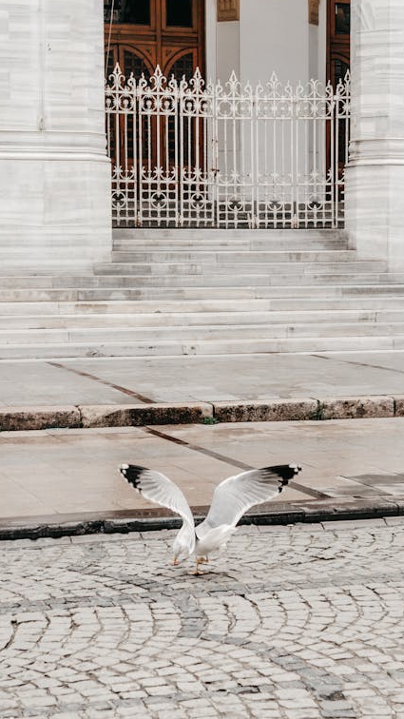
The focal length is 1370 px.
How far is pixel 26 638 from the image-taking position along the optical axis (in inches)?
193

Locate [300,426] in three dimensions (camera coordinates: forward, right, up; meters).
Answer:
(10.19, 0.74, -0.50)

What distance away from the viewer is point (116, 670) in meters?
4.55

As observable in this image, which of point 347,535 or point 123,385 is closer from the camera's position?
point 347,535

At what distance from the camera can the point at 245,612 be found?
17.2ft

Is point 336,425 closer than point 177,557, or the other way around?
point 177,557

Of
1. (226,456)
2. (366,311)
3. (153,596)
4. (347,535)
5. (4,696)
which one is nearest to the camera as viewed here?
(4,696)

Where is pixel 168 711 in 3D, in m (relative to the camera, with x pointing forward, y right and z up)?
(4.16, -0.10, -1.08)

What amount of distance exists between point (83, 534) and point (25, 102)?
33.5 ft

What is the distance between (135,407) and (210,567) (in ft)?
13.8

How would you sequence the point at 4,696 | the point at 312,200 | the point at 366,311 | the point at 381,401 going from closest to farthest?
the point at 4,696
the point at 381,401
the point at 366,311
the point at 312,200

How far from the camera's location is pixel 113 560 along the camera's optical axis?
6181mm

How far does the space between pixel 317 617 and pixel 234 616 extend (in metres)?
0.32

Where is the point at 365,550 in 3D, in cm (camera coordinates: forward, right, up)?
(636, 76, -89)

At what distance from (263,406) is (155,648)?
18.6 ft

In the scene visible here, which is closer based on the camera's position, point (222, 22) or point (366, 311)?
point (366, 311)

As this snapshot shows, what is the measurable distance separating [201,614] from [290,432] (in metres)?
4.73

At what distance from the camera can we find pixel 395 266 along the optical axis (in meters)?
17.4

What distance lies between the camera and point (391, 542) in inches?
257

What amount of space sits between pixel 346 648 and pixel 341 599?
0.66m

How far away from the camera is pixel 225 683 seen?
442cm

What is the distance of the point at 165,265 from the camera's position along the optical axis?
1606 centimetres

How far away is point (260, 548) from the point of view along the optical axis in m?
6.44
